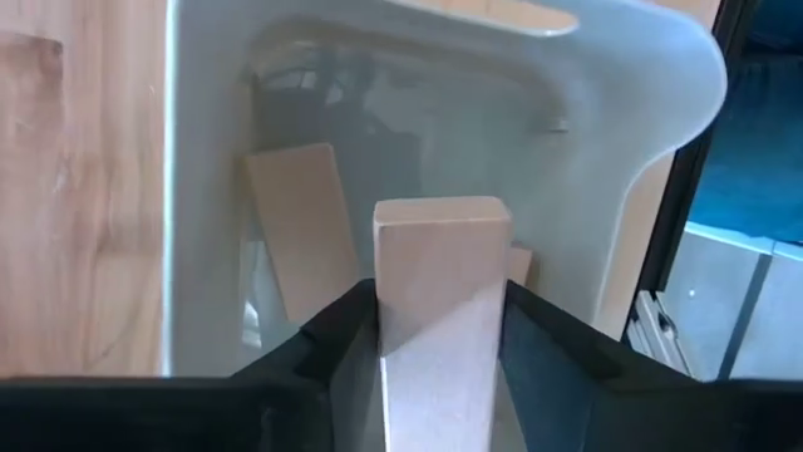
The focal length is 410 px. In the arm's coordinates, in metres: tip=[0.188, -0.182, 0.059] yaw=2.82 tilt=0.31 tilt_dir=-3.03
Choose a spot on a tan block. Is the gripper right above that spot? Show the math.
Tan block: pixel (442, 283)
Spot straight below the gripper: (441, 300)
Gap right in the picture ≈ -0.006 m
Gap up in the picture ≈ 0.011 m
Picture right, in the arm's axes = (cos(yaw), sin(yaw)) = (cos(2.82), sin(2.82)) = (-0.949, 0.316)
Picture up, in the arm's axes = (-sin(yaw), cos(yaw)) = (-0.316, -0.949)
Move = gap right × picture right + gap up × picture up = -0.006 × (-0.949, 0.316) + 0.011 × (-0.316, -0.949) = (0.002, -0.012) m
Target = tip + move = (0.188, -0.182) + (0.002, -0.012) = (0.190, -0.194) m
Length of the move = √(0.002² + (-0.012)²) = 0.012 m
Lined up (within 0.02 m)? 0.012 < 0.02, so yes
